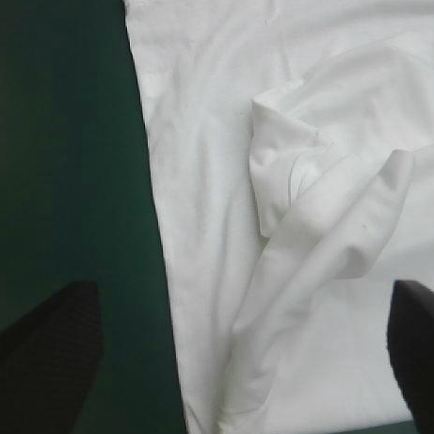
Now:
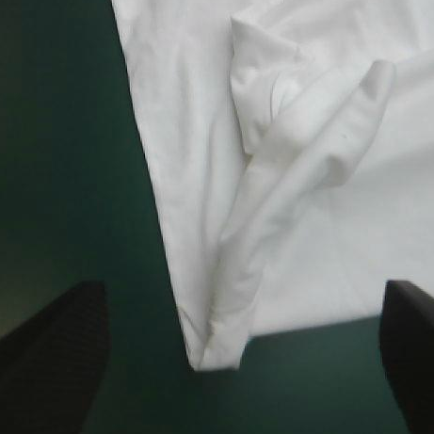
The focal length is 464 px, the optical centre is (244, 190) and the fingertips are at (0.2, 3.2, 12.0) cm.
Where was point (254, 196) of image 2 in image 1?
[270, 283]
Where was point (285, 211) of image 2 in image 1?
[302, 303]
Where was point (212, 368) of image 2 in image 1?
out of view
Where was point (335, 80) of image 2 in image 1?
[354, 167]
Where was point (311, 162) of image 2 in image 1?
[330, 252]
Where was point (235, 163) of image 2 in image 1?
[251, 245]
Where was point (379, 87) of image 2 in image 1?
[399, 177]
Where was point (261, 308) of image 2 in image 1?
[273, 409]
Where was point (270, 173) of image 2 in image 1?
[287, 260]
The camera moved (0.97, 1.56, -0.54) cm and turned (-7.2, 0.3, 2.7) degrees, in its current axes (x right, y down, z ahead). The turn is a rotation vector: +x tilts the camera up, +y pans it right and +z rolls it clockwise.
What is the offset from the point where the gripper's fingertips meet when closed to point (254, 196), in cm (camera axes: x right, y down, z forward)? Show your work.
In image 1: (270, 283)
Lens distortion: small
With the camera's turn undone = (270, 283) rotated by (7.2, -0.3, -2.7) degrees = (270, 222)
Shift in y = 222 - 196 = 26 px
Pixels from centre = 222 - 190 = 32 px
Depth = (focal length * move down - pixels from centre * move ahead) / shift = (464 * 1.56 - 32 * (-0.54)) / 26 = (723.84 - (-17.28)) / 26 = 741.12 / 26 = 28.5 cm
Right of the camera = (x - centre x) * depth / focal length = (254 - 244) * 28.5 / 464 = 0.6 cm
Down from the camera = (y - centre y) * depth / focal length = (196 - 190) * 28.5 / 464 = 0.4 cm
Offset = (right, down, depth) - fingertips = (0.6, 0.4, 28.5) - (0.2, 3.2, 12.0) = (0.4, -2.8, 16.5) cm
Between the fingers? no
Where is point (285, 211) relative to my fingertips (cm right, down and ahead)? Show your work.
In image 1: (302, 303)
Lens distortion: small
With the camera's turn undone = (302, 303) rotated by (7.2, -0.3, -2.7) degrees = (302, 240)
Shift in y = 240 - 211 = 29 px
Pixels from centre = 240 - 190 = 50 px
Depth = (focal length * move down - pixels from centre * move ahead) / shift = (464 * 1.56 - 50 * (-0.54)) / 29 = (723.84 - (-27)) / 29 = 750.84 / 29 = 25.9 cm
Right of the camera = (x - centre x) * depth / focal length = (285 - 244) * 25.9 / 464 = 2.3 cm
Down from the camera = (y - centre y) * depth / focal length = (211 - 190) * 25.9 / 464 = 1.2 cm
Offset = (right, down, depth) - fingertips = (2.3, 1.2, 25.9) - (0.2, 3.2, 12.0) = (2.1, -2.0, 13.9) cm
Between the fingers? no
